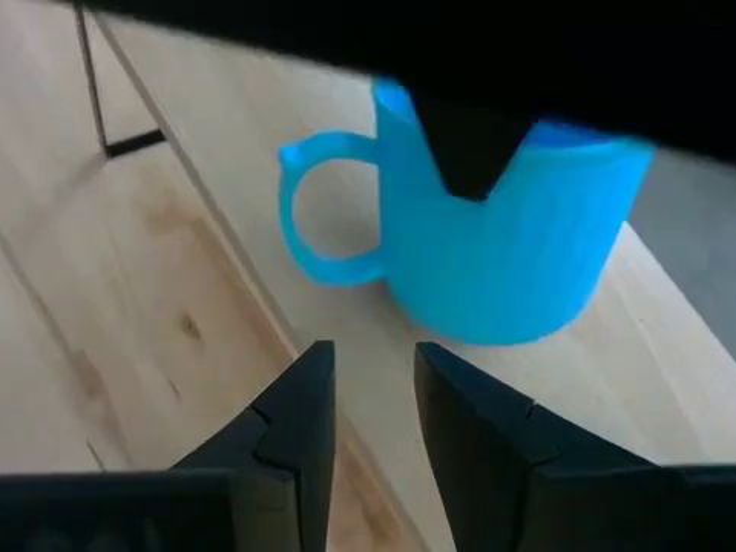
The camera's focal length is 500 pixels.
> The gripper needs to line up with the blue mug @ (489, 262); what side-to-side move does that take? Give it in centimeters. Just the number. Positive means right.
+3
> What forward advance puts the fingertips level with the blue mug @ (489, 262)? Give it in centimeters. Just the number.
4
